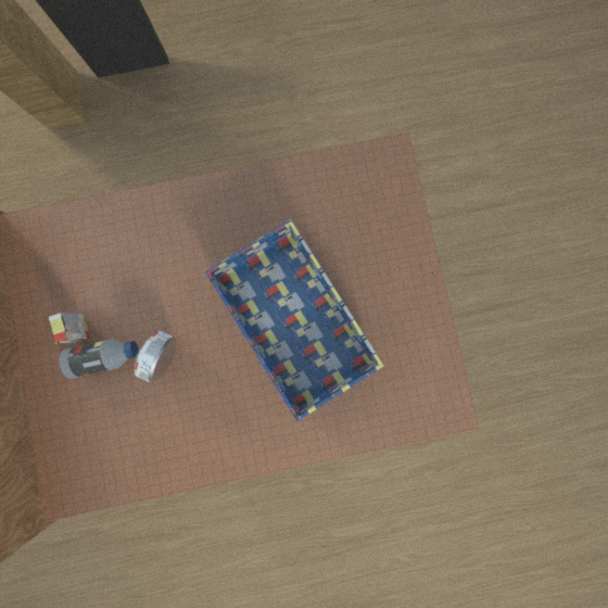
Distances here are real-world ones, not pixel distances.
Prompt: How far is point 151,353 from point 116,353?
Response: about 8.4 cm

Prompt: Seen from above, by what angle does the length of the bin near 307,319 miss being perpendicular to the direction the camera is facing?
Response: about 58°

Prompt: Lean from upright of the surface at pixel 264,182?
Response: about 90°

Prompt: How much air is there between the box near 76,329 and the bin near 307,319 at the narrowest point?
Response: about 25.5 cm

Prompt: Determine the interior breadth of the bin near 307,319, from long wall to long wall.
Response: about 15.5 cm

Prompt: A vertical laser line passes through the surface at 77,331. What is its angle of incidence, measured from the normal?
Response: about 90°

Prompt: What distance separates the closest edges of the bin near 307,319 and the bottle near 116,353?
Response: about 18.0 cm

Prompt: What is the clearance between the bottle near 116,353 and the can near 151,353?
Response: about 1.9 cm

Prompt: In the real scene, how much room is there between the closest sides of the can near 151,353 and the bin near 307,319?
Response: about 11.1 cm

